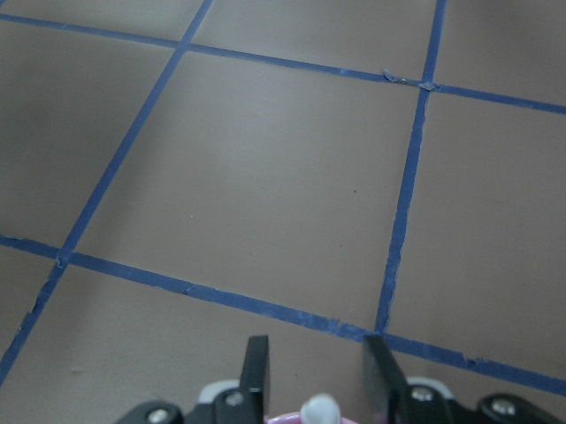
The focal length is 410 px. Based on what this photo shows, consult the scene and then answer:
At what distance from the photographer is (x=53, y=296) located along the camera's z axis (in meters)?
0.299

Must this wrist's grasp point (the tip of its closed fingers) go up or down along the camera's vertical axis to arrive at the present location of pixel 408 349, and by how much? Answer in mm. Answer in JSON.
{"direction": "down", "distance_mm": 34}

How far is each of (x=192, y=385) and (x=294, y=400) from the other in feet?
0.220

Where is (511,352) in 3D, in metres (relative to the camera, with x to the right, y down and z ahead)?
(0.148, 0.095, 0.270)

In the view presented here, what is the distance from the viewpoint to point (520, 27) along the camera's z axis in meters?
0.412

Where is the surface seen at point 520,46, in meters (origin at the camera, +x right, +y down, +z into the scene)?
(0.228, -0.160, 0.400)

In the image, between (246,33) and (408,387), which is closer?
(408,387)

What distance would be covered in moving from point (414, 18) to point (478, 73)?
0.094 meters

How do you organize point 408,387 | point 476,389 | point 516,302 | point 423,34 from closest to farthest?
point 408,387 → point 476,389 → point 516,302 → point 423,34

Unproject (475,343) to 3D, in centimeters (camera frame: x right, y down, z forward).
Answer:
(12.5, 9.0, 27.3)

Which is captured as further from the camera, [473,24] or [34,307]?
[473,24]

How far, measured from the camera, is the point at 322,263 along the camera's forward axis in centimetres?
30.3

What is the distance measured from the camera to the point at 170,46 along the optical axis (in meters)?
0.418

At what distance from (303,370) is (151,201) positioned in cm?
17.7

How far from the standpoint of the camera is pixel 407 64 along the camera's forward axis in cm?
39.4

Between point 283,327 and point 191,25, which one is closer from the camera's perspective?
point 283,327

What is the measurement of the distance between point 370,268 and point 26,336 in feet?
0.818

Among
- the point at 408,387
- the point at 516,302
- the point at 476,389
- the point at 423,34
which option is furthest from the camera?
the point at 423,34

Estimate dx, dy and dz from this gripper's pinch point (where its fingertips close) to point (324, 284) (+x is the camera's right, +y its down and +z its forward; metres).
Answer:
(0.015, -0.005, 0.136)

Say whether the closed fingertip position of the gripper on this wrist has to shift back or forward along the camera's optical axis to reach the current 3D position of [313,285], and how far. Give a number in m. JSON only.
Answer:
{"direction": "forward", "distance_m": 0.136}

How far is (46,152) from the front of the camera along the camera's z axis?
361 millimetres

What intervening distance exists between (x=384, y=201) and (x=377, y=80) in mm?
130

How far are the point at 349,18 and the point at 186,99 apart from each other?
0.193 m

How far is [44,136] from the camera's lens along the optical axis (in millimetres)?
369

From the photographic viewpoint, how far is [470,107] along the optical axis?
36.7 centimetres

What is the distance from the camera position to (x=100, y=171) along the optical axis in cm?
34.9

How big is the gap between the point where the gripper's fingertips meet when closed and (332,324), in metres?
0.126
